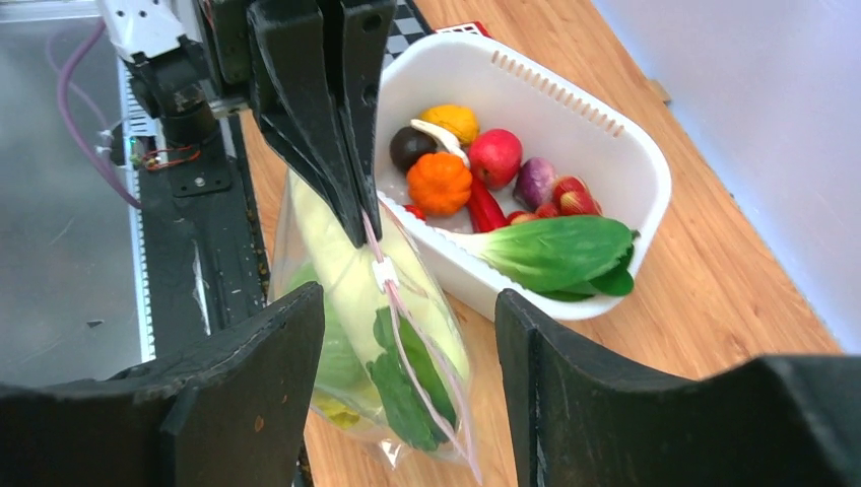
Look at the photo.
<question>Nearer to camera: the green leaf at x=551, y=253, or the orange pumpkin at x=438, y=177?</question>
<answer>In the comparison between the green leaf at x=551, y=253 and the orange pumpkin at x=438, y=177, the closer to the camera is the green leaf.</answer>
